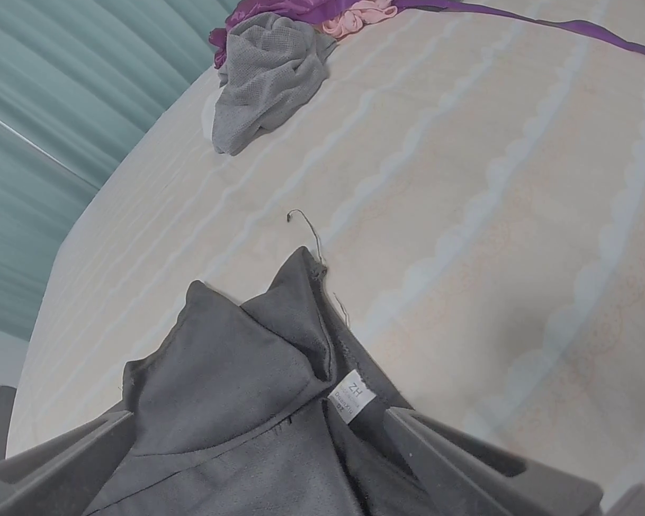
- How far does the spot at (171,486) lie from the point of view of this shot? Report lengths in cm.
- approx. 13.4cm
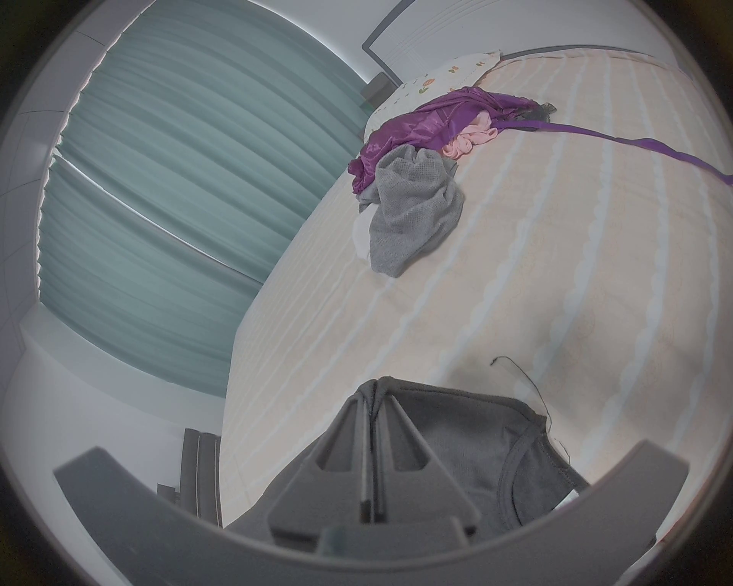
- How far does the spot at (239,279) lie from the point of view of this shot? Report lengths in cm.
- approx. 140.5cm
